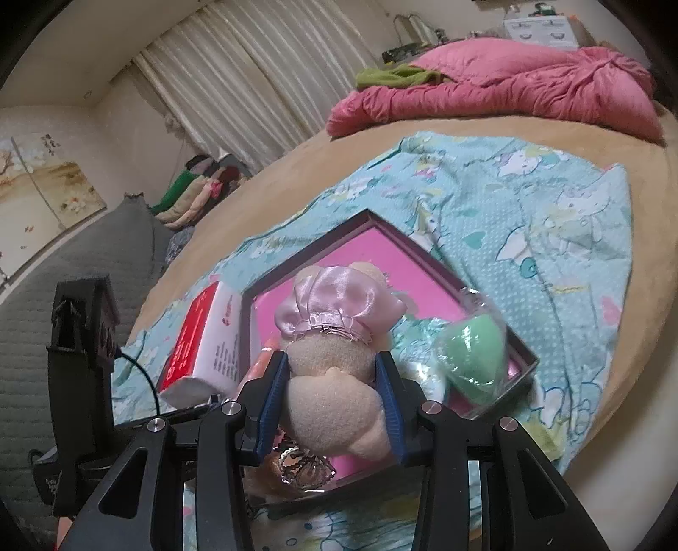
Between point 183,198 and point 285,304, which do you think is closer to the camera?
point 285,304

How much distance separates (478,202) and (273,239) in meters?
0.411

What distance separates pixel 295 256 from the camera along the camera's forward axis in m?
0.371

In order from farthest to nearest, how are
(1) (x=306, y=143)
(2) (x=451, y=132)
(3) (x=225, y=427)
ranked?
(1) (x=306, y=143), (2) (x=451, y=132), (3) (x=225, y=427)

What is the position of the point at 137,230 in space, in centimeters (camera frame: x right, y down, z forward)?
(-124.8, -38.0, 128.5)

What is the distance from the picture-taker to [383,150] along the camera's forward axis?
60.6 cm

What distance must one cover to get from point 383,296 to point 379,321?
0.46 inches

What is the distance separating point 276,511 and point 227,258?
1.977ft

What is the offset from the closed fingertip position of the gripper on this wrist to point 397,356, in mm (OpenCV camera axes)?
(43, 10, 46)

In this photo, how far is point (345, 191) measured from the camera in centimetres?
52.7

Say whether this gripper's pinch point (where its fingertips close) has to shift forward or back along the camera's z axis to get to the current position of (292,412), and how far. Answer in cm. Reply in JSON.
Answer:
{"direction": "back", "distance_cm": 3.3}

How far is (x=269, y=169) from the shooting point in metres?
1.448

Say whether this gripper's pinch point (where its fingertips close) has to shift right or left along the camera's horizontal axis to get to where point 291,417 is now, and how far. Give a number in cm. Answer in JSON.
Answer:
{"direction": "left", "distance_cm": 1.8}

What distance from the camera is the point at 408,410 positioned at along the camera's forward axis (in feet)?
0.254

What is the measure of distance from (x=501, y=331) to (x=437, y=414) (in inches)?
3.60

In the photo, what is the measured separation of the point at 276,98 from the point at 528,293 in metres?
2.898

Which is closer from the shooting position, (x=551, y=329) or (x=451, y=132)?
(x=551, y=329)

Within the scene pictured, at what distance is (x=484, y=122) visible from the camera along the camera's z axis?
43.2cm

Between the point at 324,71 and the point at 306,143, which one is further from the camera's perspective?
the point at 324,71

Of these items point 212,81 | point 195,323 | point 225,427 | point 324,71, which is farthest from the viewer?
point 324,71

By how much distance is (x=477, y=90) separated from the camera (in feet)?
1.403

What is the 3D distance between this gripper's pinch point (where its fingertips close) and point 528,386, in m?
0.133

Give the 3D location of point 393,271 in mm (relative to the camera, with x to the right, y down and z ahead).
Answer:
(64, -21, 282)

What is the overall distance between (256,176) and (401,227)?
60.65 inches

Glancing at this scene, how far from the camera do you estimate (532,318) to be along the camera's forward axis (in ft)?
0.520

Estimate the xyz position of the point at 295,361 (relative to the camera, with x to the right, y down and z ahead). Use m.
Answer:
(-0.017, 0.031, 0.110)

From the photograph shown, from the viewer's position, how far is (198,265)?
2.602ft
